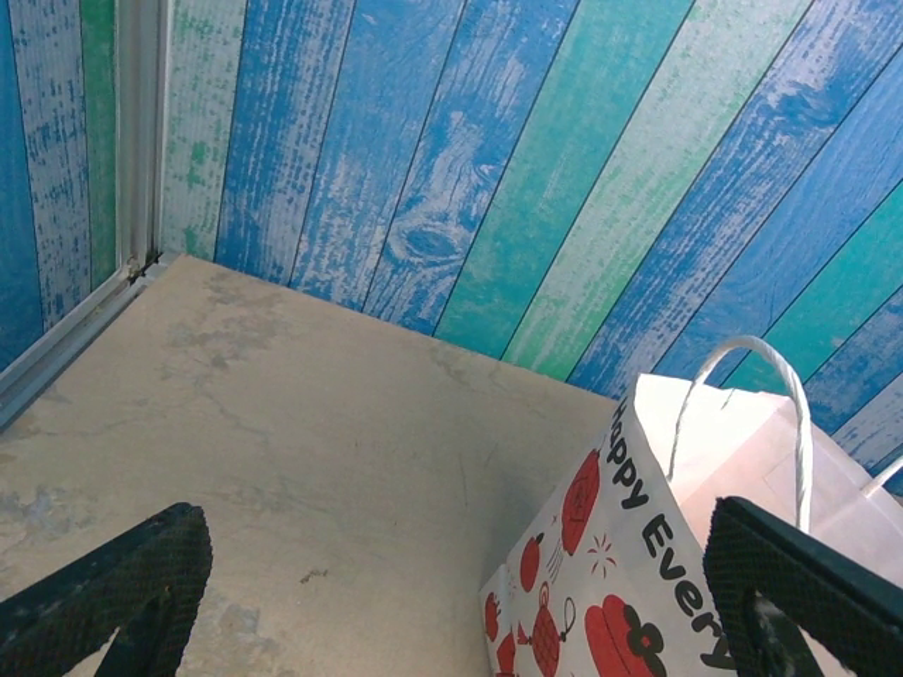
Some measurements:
What vertical correction in the tool frame aligns the tool tip with the bag at [642, 563], in cm?
12.8 cm down
Determine whether the bag at [642, 563] is positioned to the right of the gripper in the frame. True or false?
true
Distance the end effector must still advance to come level with the bag at [642, 563], in cm?
10.3 cm
